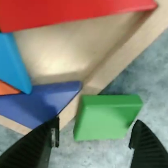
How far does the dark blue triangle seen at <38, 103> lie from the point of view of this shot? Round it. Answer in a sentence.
The dark blue triangle seen at <38, 103> lies at roughly 0.11m from the camera.
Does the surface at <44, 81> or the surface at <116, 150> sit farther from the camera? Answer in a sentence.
Between the surface at <44, 81> and the surface at <116, 150>, the one lying at greater depth is the surface at <116, 150>.
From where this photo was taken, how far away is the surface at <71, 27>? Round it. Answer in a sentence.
The photo places the surface at <71, 27> at a depth of 0.09m.
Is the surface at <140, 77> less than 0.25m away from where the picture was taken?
Yes
